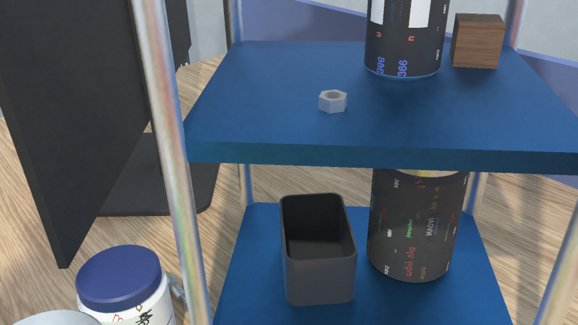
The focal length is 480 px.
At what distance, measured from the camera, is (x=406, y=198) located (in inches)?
17.26

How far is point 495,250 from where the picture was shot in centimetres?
55.7

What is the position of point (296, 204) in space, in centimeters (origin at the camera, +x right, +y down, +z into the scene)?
(0.8, 4.6, 53.6)

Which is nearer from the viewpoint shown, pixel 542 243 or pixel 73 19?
pixel 73 19

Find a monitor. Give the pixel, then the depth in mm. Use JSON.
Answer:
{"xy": [86, 114], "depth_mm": 450}

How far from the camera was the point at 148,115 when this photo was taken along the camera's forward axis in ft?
2.11

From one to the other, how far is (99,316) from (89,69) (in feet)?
0.75

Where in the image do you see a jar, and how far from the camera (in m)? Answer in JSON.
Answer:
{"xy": [125, 287], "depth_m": 0.380}

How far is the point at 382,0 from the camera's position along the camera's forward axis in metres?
0.38

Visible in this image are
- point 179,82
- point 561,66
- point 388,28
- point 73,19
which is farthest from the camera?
point 179,82

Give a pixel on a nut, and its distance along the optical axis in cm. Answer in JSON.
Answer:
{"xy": [332, 101], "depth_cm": 34.8}

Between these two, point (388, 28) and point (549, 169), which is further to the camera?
point (388, 28)

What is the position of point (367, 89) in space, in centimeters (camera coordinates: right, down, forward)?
(6.4, -5.9, 39.1)

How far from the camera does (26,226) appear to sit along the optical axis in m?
0.61

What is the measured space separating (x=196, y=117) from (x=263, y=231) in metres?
0.25

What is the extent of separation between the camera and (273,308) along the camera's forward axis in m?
0.47

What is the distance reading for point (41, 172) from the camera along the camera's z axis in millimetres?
367

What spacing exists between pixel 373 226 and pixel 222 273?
6.88 inches

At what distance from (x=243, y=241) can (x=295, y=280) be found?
11.8 cm

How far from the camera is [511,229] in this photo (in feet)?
1.93
